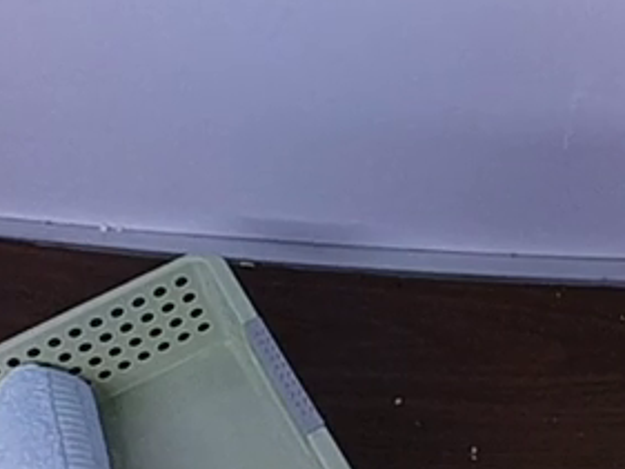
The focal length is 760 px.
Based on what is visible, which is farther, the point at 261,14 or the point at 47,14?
the point at 47,14

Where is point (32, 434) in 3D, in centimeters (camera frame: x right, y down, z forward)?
(-16.4, 11.5, 40.8)

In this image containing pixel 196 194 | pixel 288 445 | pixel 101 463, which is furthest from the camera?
pixel 196 194

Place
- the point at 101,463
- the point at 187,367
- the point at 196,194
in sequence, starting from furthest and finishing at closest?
the point at 196,194
the point at 187,367
the point at 101,463

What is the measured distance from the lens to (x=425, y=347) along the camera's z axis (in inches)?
19.11

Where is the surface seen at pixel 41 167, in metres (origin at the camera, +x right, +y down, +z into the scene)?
(-0.222, -0.050, 0.589)

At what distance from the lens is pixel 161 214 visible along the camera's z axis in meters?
0.596

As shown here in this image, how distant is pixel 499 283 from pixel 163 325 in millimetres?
227

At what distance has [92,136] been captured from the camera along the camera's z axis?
1.798ft

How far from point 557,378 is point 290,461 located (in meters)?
0.173

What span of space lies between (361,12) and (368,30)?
12 mm

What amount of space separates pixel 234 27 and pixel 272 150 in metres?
0.098

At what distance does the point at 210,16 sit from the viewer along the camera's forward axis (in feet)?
1.459

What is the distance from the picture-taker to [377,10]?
0.414 meters

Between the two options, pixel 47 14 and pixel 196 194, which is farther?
pixel 196 194

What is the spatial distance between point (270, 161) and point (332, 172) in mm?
44

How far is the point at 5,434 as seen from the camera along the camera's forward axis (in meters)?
0.414

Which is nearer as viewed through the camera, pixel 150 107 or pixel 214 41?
pixel 214 41

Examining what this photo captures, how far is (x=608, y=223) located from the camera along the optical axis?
496 millimetres

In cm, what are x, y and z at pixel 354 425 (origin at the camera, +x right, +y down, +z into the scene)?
(2.4, 11.8, 45.7)

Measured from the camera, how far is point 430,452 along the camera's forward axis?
0.436 meters

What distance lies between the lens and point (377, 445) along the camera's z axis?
1.461ft

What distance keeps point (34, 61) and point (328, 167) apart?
0.224m
